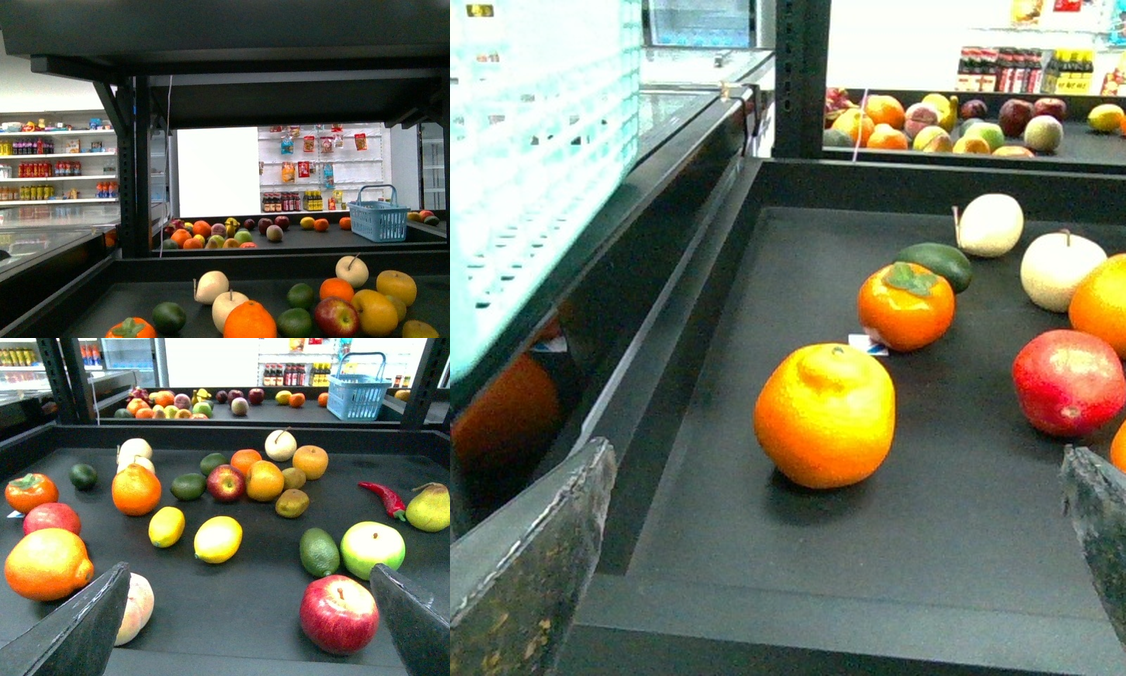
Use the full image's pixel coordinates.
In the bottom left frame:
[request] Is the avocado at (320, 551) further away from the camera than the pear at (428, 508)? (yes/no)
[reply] No
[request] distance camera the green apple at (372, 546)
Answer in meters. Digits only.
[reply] 0.393
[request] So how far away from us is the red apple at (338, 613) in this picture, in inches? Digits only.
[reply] 11.2
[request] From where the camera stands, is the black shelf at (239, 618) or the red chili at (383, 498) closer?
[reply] black shelf
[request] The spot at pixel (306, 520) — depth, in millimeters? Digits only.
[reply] 573
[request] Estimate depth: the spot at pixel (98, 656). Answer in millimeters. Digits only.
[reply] 79
